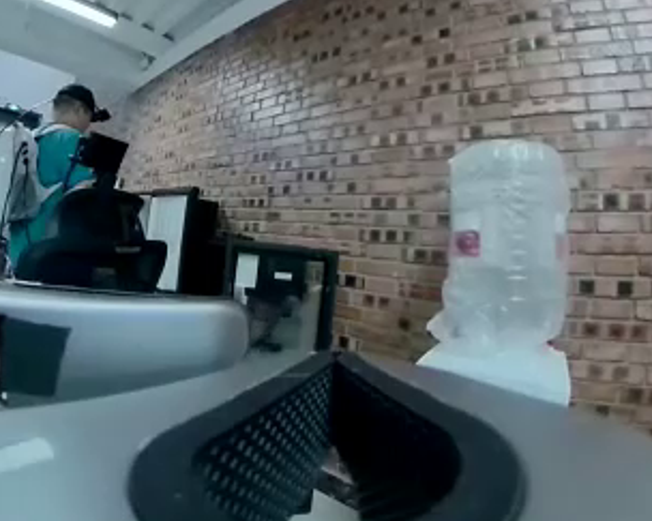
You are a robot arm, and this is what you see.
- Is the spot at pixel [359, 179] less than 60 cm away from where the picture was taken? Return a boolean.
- false
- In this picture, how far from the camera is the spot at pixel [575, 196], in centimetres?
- about 74.7 cm
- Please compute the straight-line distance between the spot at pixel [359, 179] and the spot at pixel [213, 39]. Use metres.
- about 1.720 m
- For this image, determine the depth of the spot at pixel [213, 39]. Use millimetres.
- about 1899 mm
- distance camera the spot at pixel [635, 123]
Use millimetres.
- about 623 mm
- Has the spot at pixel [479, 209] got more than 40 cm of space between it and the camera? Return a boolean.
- true
